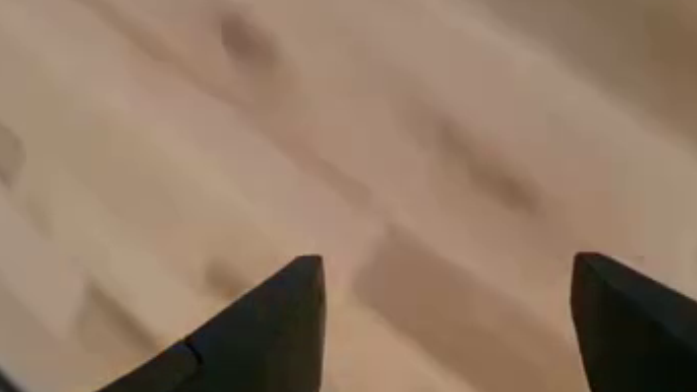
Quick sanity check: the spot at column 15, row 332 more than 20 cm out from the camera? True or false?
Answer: True
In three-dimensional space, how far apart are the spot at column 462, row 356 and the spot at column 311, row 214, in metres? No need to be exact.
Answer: Around 0.09 m
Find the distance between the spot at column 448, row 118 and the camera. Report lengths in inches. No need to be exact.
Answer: Around 10 in
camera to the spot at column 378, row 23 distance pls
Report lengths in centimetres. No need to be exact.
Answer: Around 27 cm
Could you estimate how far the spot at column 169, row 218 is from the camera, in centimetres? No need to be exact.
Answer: Around 33 cm
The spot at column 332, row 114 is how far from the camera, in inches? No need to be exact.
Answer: Around 11 in
